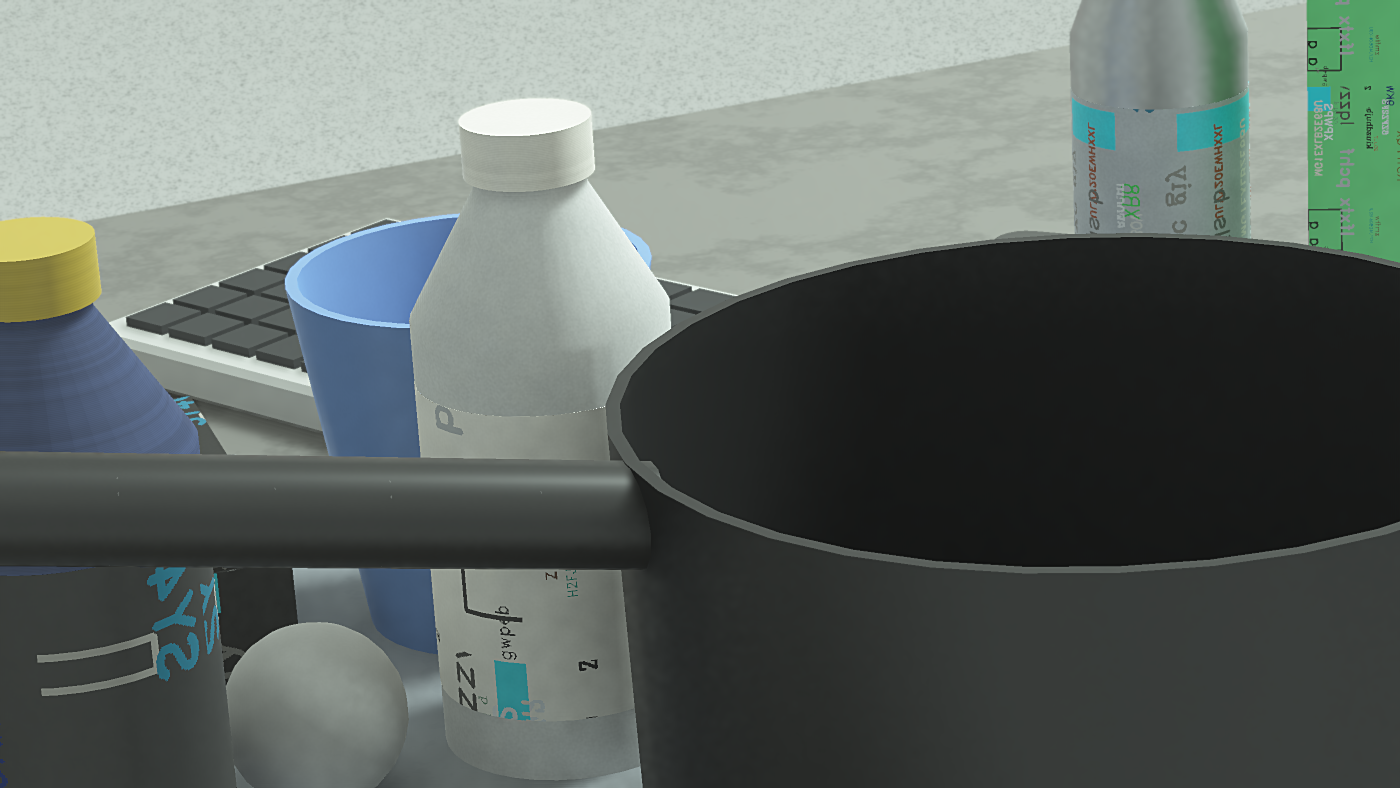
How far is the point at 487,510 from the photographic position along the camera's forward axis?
2.572 ft

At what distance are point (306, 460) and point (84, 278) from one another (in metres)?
0.08

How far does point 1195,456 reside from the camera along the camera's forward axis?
0.93 metres

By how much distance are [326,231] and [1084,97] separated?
330 mm

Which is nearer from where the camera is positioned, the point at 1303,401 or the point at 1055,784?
the point at 1055,784

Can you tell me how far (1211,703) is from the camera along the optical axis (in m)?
0.74

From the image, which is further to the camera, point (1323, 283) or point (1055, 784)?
point (1323, 283)

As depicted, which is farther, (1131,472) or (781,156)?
(781,156)

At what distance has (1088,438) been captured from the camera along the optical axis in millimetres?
934

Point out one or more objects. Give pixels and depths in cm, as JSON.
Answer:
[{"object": "ball", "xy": [316, 709], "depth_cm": 90.2}]

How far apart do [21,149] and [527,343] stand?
4040 mm

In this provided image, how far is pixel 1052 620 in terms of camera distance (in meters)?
0.74

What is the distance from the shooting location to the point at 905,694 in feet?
2.48

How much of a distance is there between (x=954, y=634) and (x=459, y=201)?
642 millimetres

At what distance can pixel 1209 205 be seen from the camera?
1.11 meters

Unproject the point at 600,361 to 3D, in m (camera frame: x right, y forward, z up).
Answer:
(-0.022, 0.901, 0.007)

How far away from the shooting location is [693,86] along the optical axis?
4.94m

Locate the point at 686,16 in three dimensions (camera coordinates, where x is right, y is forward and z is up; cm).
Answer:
(-1.8, 525.6, 49.2)
